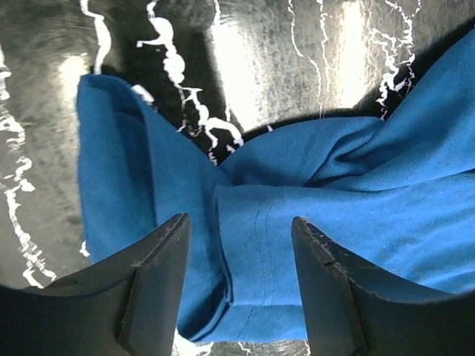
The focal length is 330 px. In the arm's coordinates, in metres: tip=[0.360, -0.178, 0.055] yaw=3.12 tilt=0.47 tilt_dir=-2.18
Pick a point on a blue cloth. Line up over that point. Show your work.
Blue cloth: at (332, 165)
Going straight down, the gripper lands at: (232, 203)
Offset right in the picture ≈ 0.057 m
Offset up in the picture ≈ 0.010 m
Picture right, in the arm's axes = (cos(yaw), sin(yaw)) = (cos(3.12), sin(3.12)) = (-1.000, 0.022)
Picture up, in the arm's axes = (-sin(yaw), cos(yaw)) = (-0.022, -1.000)
Move = offset right × picture right + offset up × picture up = 0.057 × (-1.000, 0.022) + 0.010 × (-0.022, -1.000) = (-0.057, -0.009) m
Target = tip + move = (0.360, -0.178) + (-0.057, -0.009) = (0.303, -0.187) m
Distance to move = √((-0.057)² + (-0.009)²) = 0.058 m
Lined up already (within 0.02 m)? 0.058 ≥ 0.02, so no
